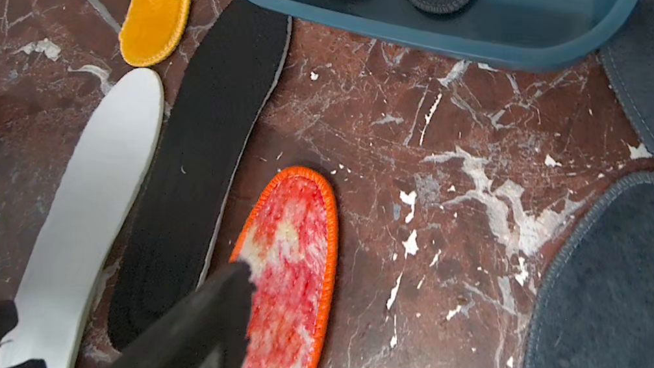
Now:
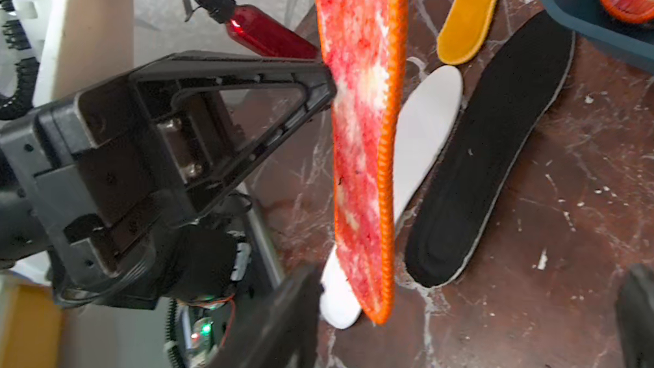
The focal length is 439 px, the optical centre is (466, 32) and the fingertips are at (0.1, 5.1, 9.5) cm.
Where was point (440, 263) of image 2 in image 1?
[158, 316]
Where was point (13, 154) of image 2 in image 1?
out of view
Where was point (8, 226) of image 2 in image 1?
out of view
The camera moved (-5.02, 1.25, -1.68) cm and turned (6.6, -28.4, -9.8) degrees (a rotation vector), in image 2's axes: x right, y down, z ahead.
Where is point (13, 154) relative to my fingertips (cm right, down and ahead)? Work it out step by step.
Match in image 1: out of view, so can't triangulate
Estimated depth ≈ 15.7 cm
Right of the camera ≈ -16.2 cm
Down from the camera ≈ 4.1 cm
From the fingertips = (right, down, depth) - fingertips = (-16.2, 4.1, 15.7) - (0.1, 5.1, 9.5) = (-16.3, -1.0, 6.2) cm
Would closing now pinch that exact spot? no
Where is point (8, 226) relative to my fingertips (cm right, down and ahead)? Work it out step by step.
Match in image 1: out of view, so can't triangulate
Estimated depth ≈ 18.3 cm
Right of the camera ≈ -19.1 cm
Down from the camera ≈ 7.6 cm
From the fingertips = (right, down, depth) - fingertips = (-19.1, 7.6, 18.3) - (0.1, 5.1, 9.5) = (-19.2, 2.5, 8.8) cm
Would closing now pinch that exact spot? no
